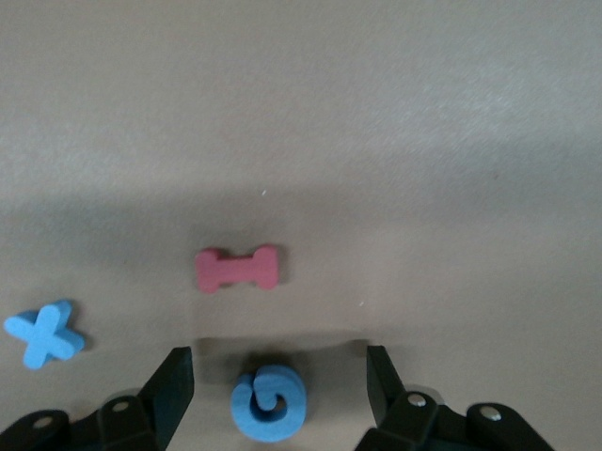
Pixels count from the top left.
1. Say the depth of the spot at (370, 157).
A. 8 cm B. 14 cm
B
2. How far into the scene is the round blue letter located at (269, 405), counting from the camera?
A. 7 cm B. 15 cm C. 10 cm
B
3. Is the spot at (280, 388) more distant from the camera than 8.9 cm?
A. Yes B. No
A
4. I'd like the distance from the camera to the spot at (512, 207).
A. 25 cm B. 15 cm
B
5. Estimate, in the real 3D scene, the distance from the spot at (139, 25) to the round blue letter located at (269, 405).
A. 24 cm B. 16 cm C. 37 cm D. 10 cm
B
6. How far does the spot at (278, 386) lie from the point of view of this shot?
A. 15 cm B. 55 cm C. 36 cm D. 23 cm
A
